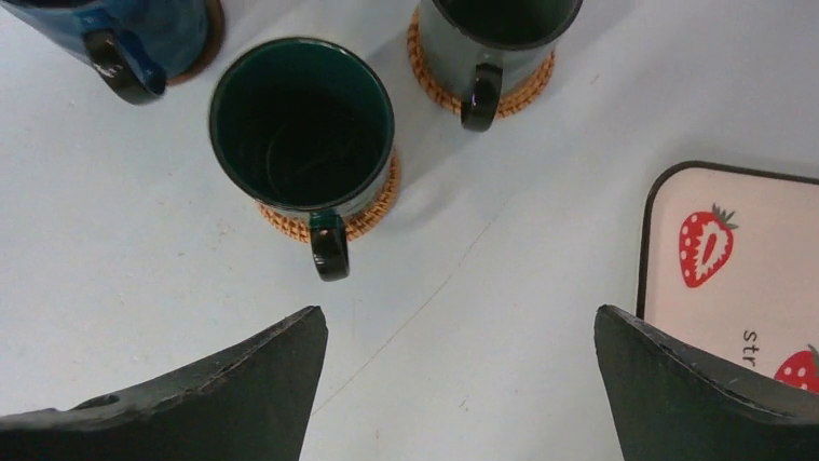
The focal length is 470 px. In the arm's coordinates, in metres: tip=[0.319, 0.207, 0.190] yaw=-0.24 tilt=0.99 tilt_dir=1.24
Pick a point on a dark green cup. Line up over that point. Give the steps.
Dark green cup: at (300, 107)
Where the gripper would land: (423, 310)
Offset right in the picture ≈ -0.081 m
Offset up in the picture ≈ 0.126 m
Picture right, in the arm's axes = (cos(yaw), sin(yaw)) = (cos(-0.24), sin(-0.24)) = (0.971, -0.238)
Picture up, in the arm's axes = (-sin(yaw), cos(yaw)) = (0.238, 0.971)
Move = offset right × picture right + offset up × picture up = -0.081 × (0.971, -0.238) + 0.126 × (0.238, 0.971) = (-0.049, 0.142) m
New position = tip + move = (0.319, 0.207) + (-0.049, 0.142) = (0.270, 0.349) m
Length of the move = √((-0.049)² + 0.142²) = 0.150 m
Already lined up (within 0.02 m)? 0.150 ≥ 0.02, so no
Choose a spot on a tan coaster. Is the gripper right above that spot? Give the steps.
Tan coaster: at (217, 38)
Where the gripper would land: (423, 310)
Offset right in the picture ≈ -0.142 m
Offset up in the picture ≈ 0.181 m
Picture right, in the arm's axes = (cos(yaw), sin(yaw)) = (cos(-0.24), sin(-0.24)) = (0.971, -0.238)
Picture up, in the arm's axes = (-sin(yaw), cos(yaw)) = (0.238, 0.971)
Move = offset right × picture right + offset up × picture up = -0.142 × (0.971, -0.238) + 0.181 × (0.238, 0.971) = (-0.095, 0.210) m
New position = tip + move = (0.319, 0.207) + (-0.095, 0.210) = (0.224, 0.417) m
Length of the move = √((-0.095)² + 0.210²) = 0.230 m
Lined up (within 0.02 m)? 0.230 ≥ 0.02, so no
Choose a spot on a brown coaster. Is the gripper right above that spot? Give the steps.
Brown coaster: at (516, 102)
Where the gripper would land: (423, 310)
Offset right in the picture ≈ 0.063 m
Offset up in the picture ≈ 0.149 m
Picture right, in the arm's axes = (cos(yaw), sin(yaw)) = (cos(-0.24), sin(-0.24)) = (0.971, -0.238)
Picture up, in the arm's axes = (-sin(yaw), cos(yaw)) = (0.238, 0.971)
Move = offset right × picture right + offset up × picture up = 0.063 × (0.971, -0.238) + 0.149 × (0.238, 0.971) = (0.097, 0.130) m
New position = tip + move = (0.319, 0.207) + (0.097, 0.130) = (0.416, 0.337) m
Length of the move = √(0.097² + 0.130²) = 0.162 m
Lined up (within 0.02 m)? 0.162 ≥ 0.02, so no
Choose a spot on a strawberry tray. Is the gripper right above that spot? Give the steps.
Strawberry tray: at (776, 275)
Where the gripper would land: (423, 310)
Offset right in the picture ≈ 0.277 m
Offset up in the picture ≈ 0.028 m
Picture right, in the arm's axes = (cos(yaw), sin(yaw)) = (cos(-0.24), sin(-0.24)) = (0.971, -0.238)
Picture up, in the arm's axes = (-sin(yaw), cos(yaw)) = (0.238, 0.971)
Move = offset right × picture right + offset up × picture up = 0.277 × (0.971, -0.238) + 0.028 × (0.238, 0.971) = (0.276, -0.039) m
New position = tip + move = (0.319, 0.207) + (0.276, -0.039) = (0.595, 0.168) m
Length of the move = √(0.276² + (-0.039)²) = 0.279 m
Lined up (within 0.02 m)? 0.279 ≥ 0.02, so no
